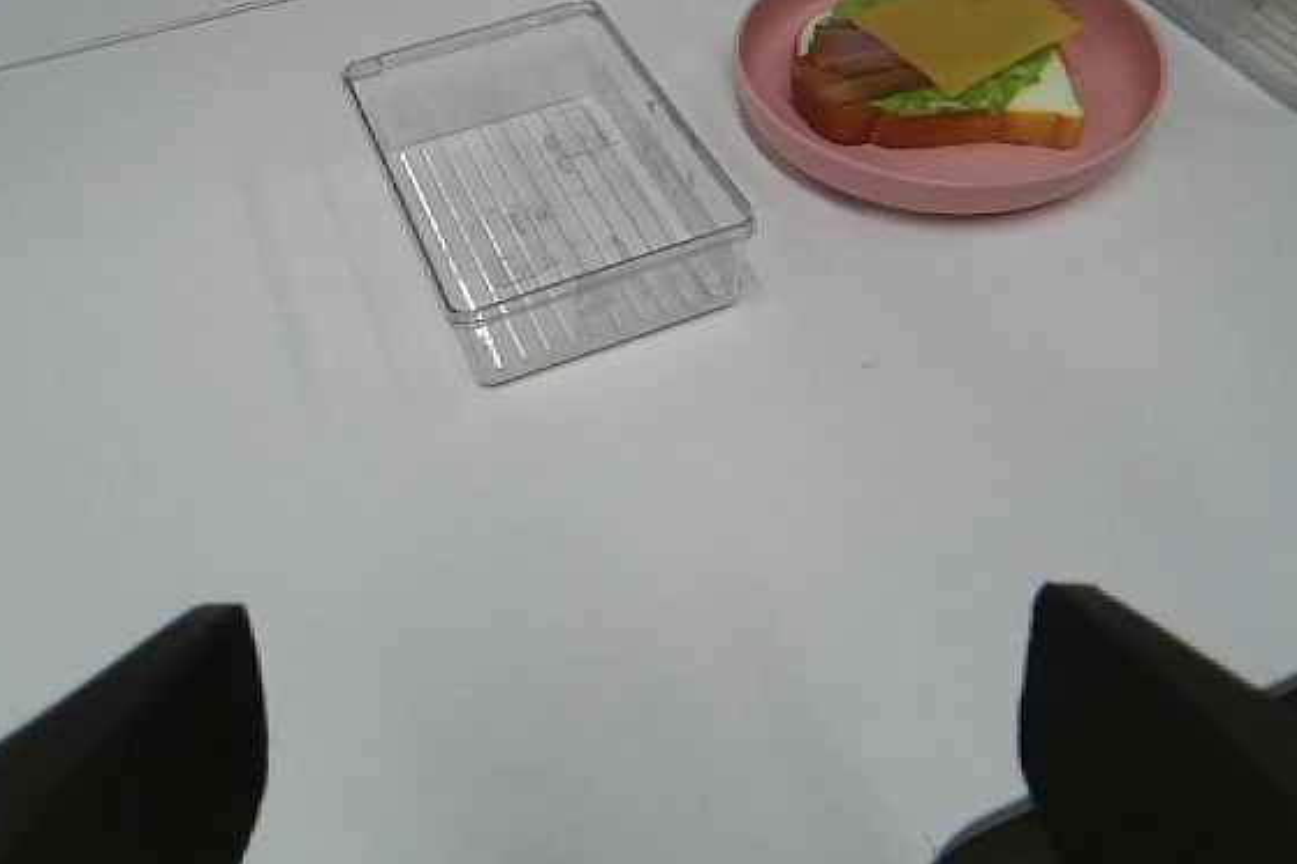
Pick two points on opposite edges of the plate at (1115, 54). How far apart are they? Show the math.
Physical size ≈ 20.4 cm
Edge pixels: (737, 77), (1166, 77)
Apparent size = 1166 − 737 = 429 px
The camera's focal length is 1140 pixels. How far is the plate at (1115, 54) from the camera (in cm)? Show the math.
Depth = focal length × physical size ÷ apparent size = 1140 × 20.4 ÷ 429 = 54.2 cm
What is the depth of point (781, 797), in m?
0.359
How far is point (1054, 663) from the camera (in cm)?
11.2
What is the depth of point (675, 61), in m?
0.628
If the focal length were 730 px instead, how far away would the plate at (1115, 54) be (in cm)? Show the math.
Depth = focal length × physical size ÷ apparent size = 730 × 20.4 ÷ 429 = 34.7 cm
